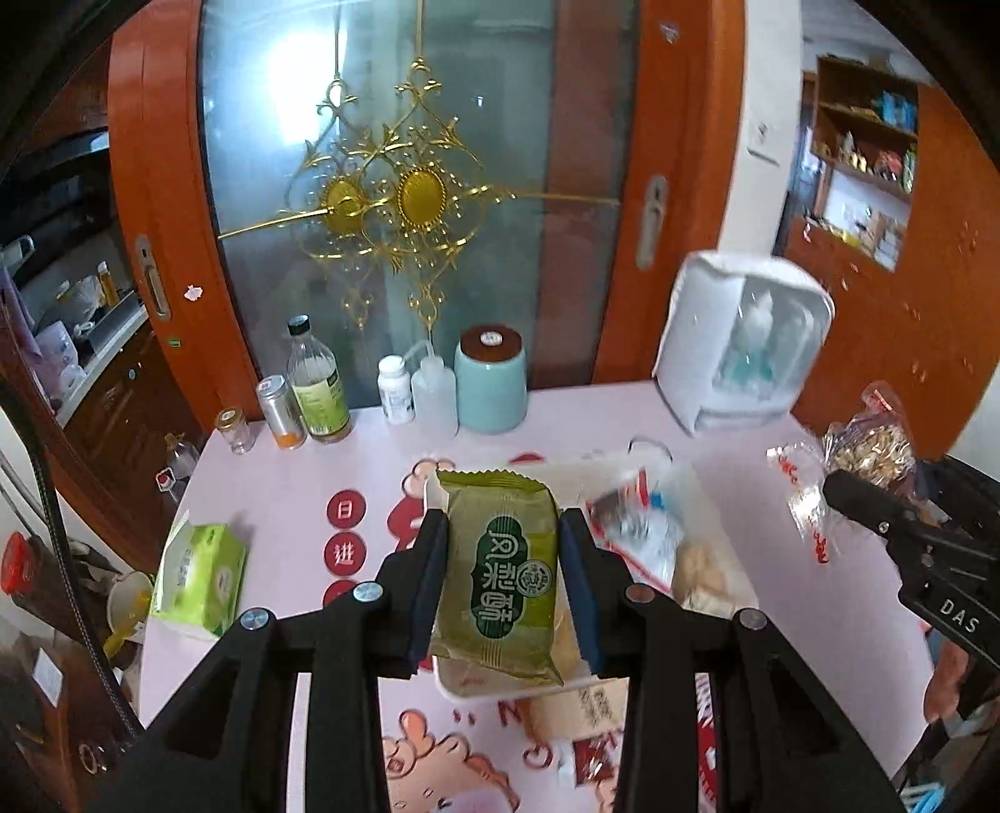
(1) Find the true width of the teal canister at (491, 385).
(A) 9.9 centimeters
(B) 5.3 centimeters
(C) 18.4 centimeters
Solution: (A) 9.9 centimeters
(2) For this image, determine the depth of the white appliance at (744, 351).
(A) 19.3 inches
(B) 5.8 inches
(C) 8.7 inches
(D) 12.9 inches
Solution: (A) 19.3 inches
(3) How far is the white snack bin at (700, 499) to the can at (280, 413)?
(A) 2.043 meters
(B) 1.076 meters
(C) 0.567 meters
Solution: (C) 0.567 meters
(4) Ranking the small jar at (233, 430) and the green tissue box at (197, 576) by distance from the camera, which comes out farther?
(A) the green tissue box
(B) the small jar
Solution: (B) the small jar
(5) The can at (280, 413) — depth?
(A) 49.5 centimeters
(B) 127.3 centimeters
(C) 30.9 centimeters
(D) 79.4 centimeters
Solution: (A) 49.5 centimeters
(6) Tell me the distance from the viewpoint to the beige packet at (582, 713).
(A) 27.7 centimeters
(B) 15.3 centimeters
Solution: (A) 27.7 centimeters
